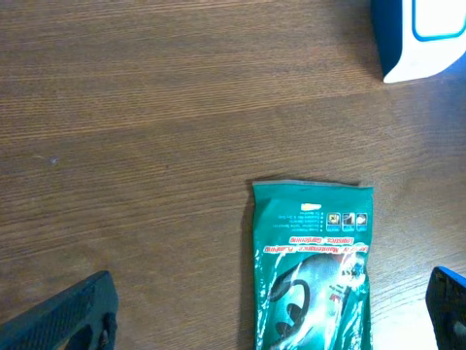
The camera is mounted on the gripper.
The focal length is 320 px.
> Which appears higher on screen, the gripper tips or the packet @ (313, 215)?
the packet @ (313, 215)
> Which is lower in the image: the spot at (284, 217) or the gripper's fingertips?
the gripper's fingertips
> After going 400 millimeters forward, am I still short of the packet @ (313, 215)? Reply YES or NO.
NO
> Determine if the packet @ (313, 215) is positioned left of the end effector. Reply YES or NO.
NO
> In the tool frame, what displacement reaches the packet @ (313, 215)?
right: 42 millimeters; down: 116 millimeters; forward: 216 millimeters
